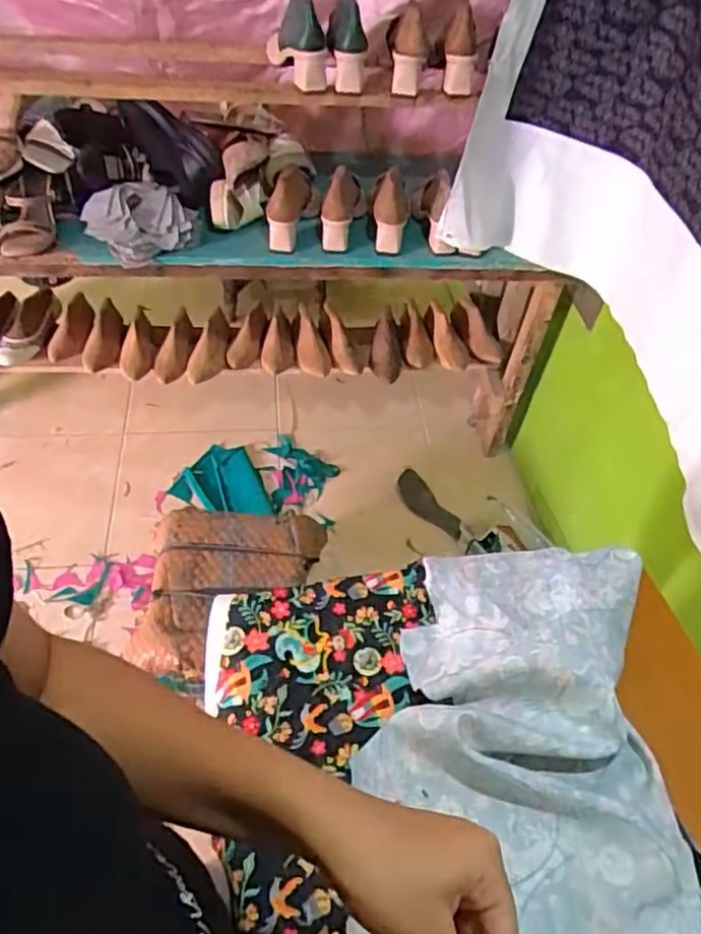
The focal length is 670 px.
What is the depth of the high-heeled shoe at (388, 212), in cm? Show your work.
Edge pixels: (388, 169), (395, 255)
Real size parallel to the image plane ≈ 16.5 cm
Size in pixels = sqrt((395 - 388)^2 + (255 - 169)^2) = 86 px
Depth = focal length * real size / size in pixels = 670 * 16.5 / 86 = 128.5 cm
